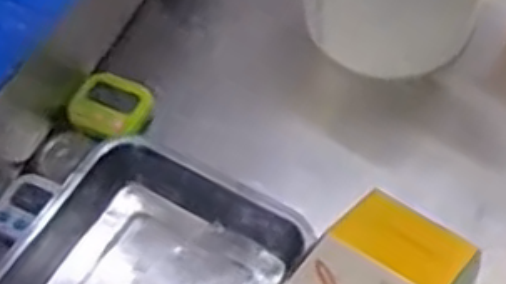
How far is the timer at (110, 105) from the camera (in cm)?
83.8
